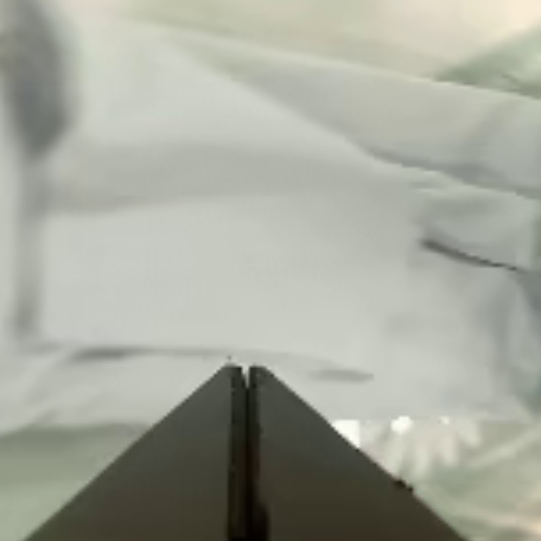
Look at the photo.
<question>Tell me whether the point at <272, 261> is closer to the camera than the point at <468, 411>. Write 1 for yes and 0 for no.</question>
<answer>1</answer>
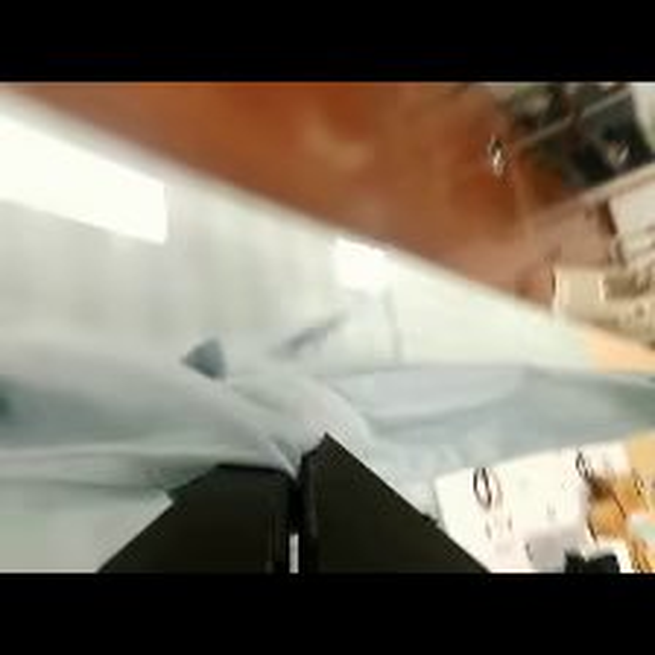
<question>Tell me whether the point at <516, 521> is closer to the camera than the point at <168, 279>. Write 1 for yes and 0 for no.</question>
<answer>0</answer>
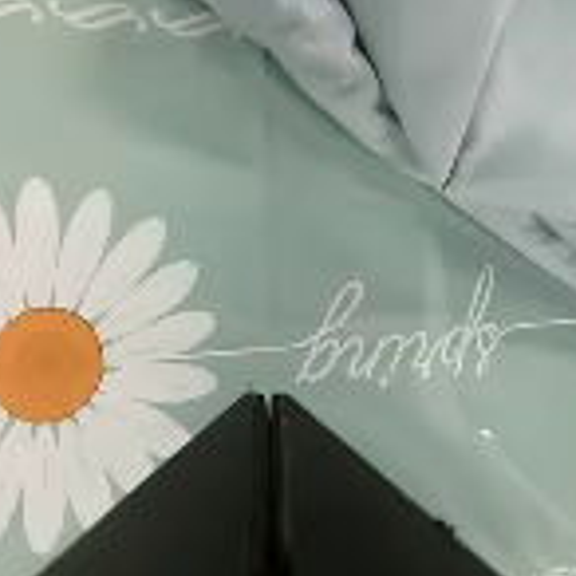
<question>Tell me whether the point at <412, 388> is closer to the camera than the point at <159, 384>. Write 1 for yes and 0 for no.</question>
<answer>0</answer>
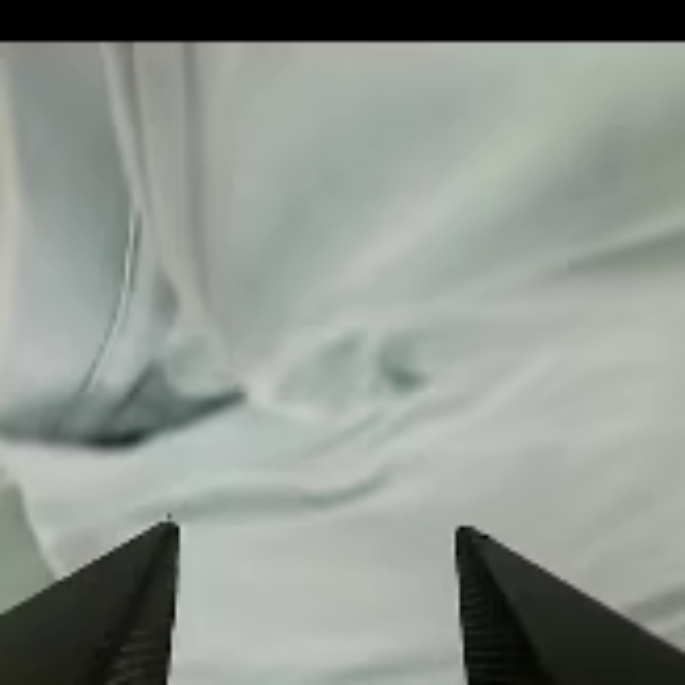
<question>Tell me whether the point at <160, 352> is closer to the camera than the point at <369, 528>. Write 1 for yes and 0 for no.</question>
<answer>1</answer>
